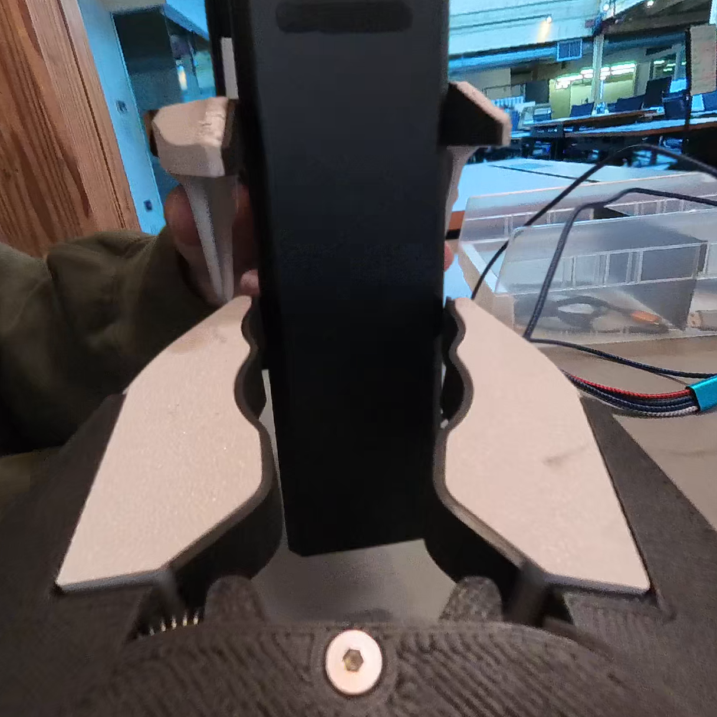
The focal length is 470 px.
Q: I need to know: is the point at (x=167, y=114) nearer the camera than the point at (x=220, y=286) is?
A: yes
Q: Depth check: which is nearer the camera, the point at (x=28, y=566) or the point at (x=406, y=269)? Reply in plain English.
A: Looks like the point at (x=28, y=566).
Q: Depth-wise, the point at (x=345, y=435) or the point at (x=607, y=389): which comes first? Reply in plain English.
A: That would be the point at (x=345, y=435).
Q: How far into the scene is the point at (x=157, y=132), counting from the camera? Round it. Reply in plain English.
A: The camera is 0.12 m from the point at (x=157, y=132).
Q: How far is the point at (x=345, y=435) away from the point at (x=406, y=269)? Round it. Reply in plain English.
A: Roughly 0.05 m.
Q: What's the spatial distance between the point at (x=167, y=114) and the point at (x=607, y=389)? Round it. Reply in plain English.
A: Close to 0.29 m.
